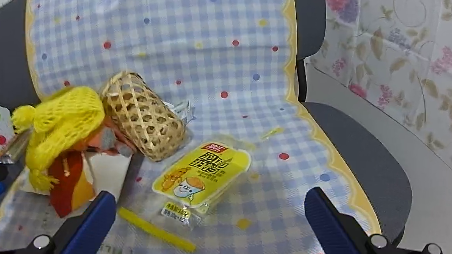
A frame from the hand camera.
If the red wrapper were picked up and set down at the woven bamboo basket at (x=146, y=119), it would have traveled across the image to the right.
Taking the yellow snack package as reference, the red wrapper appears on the left side in the photo.
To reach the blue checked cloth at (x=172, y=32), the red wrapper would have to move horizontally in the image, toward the right.
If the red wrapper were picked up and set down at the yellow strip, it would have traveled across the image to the right.
